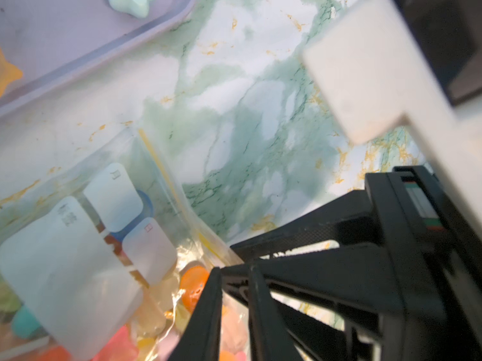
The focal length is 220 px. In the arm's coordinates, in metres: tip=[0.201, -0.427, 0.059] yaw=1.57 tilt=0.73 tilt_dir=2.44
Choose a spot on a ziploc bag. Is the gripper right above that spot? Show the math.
Ziploc bag: at (82, 284)
Going straight down, the gripper lands at: (195, 248)
Offset right in the picture ≈ -0.056 m
Offset up in the picture ≈ 0.001 m
Picture right, in the arm's axes = (cos(yaw), sin(yaw)) = (cos(1.57), sin(1.57)) = (0.001, 1.000)
Picture up, in the arm's axes = (-sin(yaw), cos(yaw)) = (-1.000, 0.001)
Move = offset right * picture right + offset up * picture up = -0.056 * (0.001, 1.000) + 0.001 * (-1.000, 0.001) = (-0.001, -0.056) m
New position = tip + move = (0.201, -0.427) + (-0.001, -0.056) = (0.200, -0.483) m
Length of the move = sqrt((-0.001)^2 + (-0.056)^2) = 0.056 m
Lined up (within 0.02 m)? 0.056 >= 0.02, so no
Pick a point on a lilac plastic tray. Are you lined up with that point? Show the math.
Lilac plastic tray: at (50, 19)
Going straight down, the gripper lands at: (195, 248)
Offset right in the picture ≈ -0.074 m
Offset up in the picture ≈ 0.110 m
Picture right, in the arm's axes = (cos(yaw), sin(yaw)) = (cos(1.57), sin(1.57)) = (0.001, 1.000)
Picture up, in the arm's axes = (-sin(yaw), cos(yaw)) = (-1.000, 0.001)
Move = offset right * picture right + offset up * picture up = -0.074 * (0.001, 1.000) + 0.110 * (-1.000, 0.001) = (-0.110, -0.074) m
New position = tip + move = (0.201, -0.427) + (-0.110, -0.074) = (0.091, -0.501) m
Length of the move = sqrt((-0.110)^2 + (-0.074)^2) = 0.133 m
Lined up (within 0.02 m)? 0.133 >= 0.02, so no
